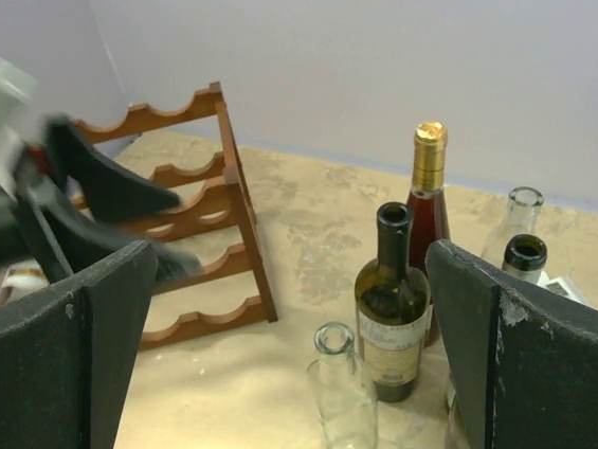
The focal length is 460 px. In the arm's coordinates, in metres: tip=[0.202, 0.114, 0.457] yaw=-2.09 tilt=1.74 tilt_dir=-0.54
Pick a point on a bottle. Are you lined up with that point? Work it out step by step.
Bottle: at (391, 284)
Where the gripper would land, going straight down: below the image
Error right in the image ≈ 0.058 m
Error up in the image ≈ 0.168 m
Image right, in the arm's axes = (cos(yaw), sin(yaw)) = (cos(-2.09), sin(-2.09)) = (-0.496, -0.868)
Image up, in the arm's axes = (-sin(yaw), cos(yaw)) = (0.868, -0.496)
Move = error right × image right + error up × image up = 0.058 × (-0.496, -0.868) + 0.168 × (0.868, -0.496) = (0.117, -0.134) m
Target = tip + move = (0.202, 0.114) + (0.117, -0.134) = (0.319, -0.020) m
Length of the move = √(0.117² + (-0.134)²) = 0.178 m
Lined up (within 0.02 m)? 0.178 ≥ 0.02, so no
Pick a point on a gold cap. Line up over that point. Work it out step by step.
Gold cap: at (431, 133)
Where the gripper would land, going straight down: below the image
Error right in the image ≈ 0.105 m
Error up in the image ≈ 0.241 m
Image right, in the arm's axes = (cos(yaw), sin(yaw)) = (cos(-2.09), sin(-2.09)) = (-0.496, -0.868)
Image up, in the arm's axes = (-sin(yaw), cos(yaw)) = (0.868, -0.496)
Move = error right × image right + error up × image up = 0.105 × (-0.496, -0.868) + 0.241 × (0.868, -0.496) = (0.157, -0.211) m
Target = tip + move = (0.202, 0.114) + (0.157, -0.211) = (0.359, -0.097) m
Length of the move = √(0.157² + (-0.211)²) = 0.263 m
Lined up to begin with (within 0.02 m)? 0.263 ≥ 0.02, so no
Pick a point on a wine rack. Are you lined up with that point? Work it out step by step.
Wine rack: at (222, 199)
Where the gripper would land, going straight down: below the image
Error right in the image ≈ -0.107 m
Error up in the image ≈ 0.275 m
Image right, in the arm's axes = (cos(yaw), sin(yaw)) = (cos(-2.09), sin(-2.09)) = (-0.496, -0.868)
Image up, in the arm's axes = (-sin(yaw), cos(yaw)) = (0.868, -0.496)
Move = error right × image right + error up × image up = -0.107 × (-0.496, -0.868) + 0.275 × (0.868, -0.496) = (0.292, -0.044) m
Target = tip + move = (0.202, 0.114) + (0.292, -0.044) = (0.494, 0.070) m
Length of the move = √(0.292² + (-0.044)²) = 0.295 m
Lined up (within 0.02 m)? 0.295 ≥ 0.02, so no
